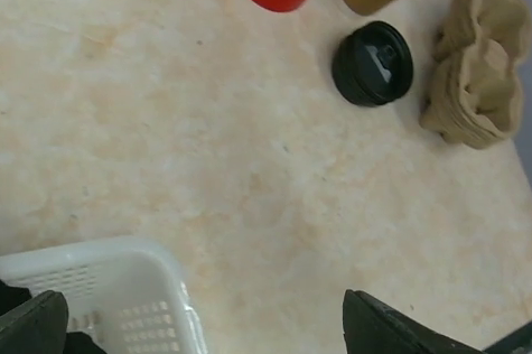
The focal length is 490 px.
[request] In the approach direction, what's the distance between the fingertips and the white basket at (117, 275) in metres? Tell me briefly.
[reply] 0.136 m in the pointing direction.
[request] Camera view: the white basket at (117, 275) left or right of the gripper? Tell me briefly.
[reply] Left, no doubt.
